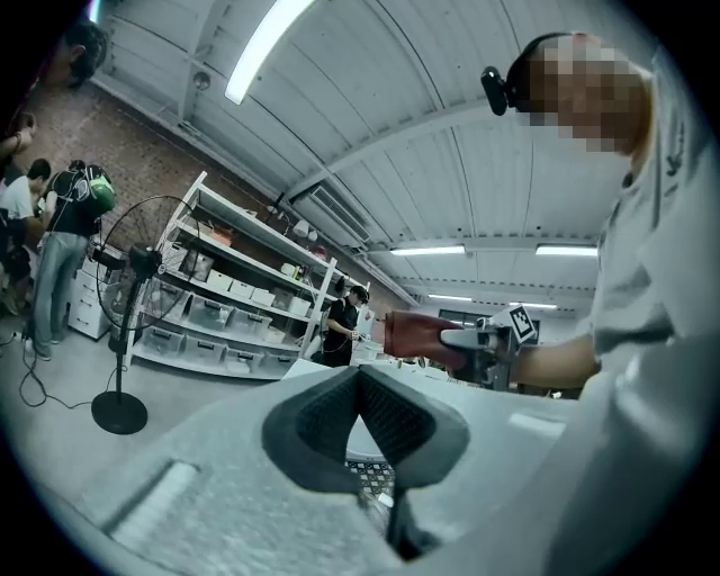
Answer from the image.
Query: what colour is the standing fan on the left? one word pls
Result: Black
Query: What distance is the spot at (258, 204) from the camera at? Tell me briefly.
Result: About 222 cm from the camera.
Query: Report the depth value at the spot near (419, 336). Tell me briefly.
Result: It's roughly 26 cm from the lens.
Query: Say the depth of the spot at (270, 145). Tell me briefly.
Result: I'd estimate 171 cm.
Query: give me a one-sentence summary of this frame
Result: A fisheye view from a gripper in a workshop-like room shows a person with a head-mounted device close by on the right, with shelves, a standing fan and several other people in the background.
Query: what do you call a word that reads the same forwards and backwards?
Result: A palindrome
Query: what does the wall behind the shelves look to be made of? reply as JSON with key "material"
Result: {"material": "brick"}
